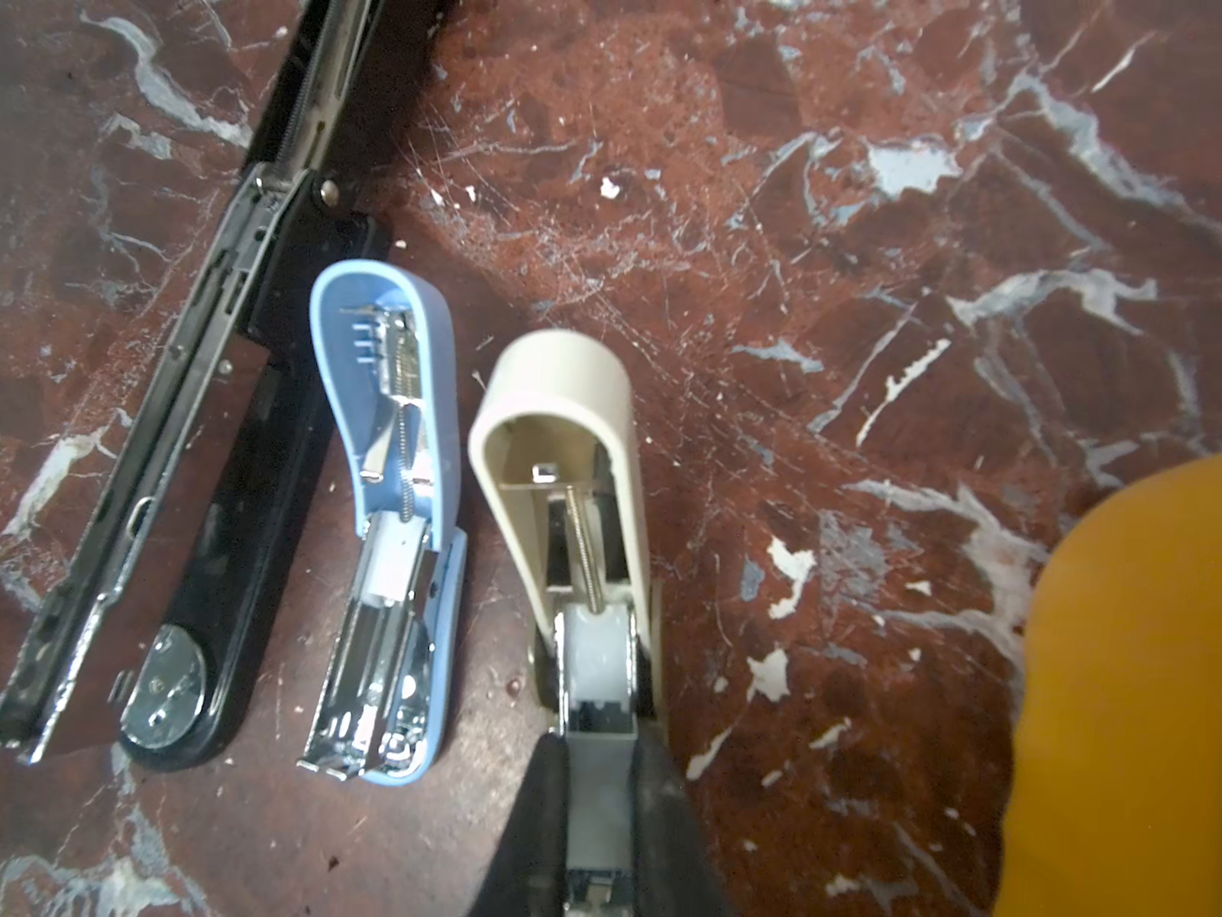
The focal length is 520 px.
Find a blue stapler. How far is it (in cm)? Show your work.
Location: (379, 316)
Edges: (379, 783), (391, 267)
Apparent size = √((391 − 379)² + (783 − 267)²) = 516 px
Physical size ≈ 11.1 cm
Distance from the camera = focal length × physical size ÷ apparent size = 520 × 11.1 ÷ 516 = 11.2 cm
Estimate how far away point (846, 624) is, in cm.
11.7
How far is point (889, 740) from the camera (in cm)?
11.2
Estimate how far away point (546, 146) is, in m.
0.154
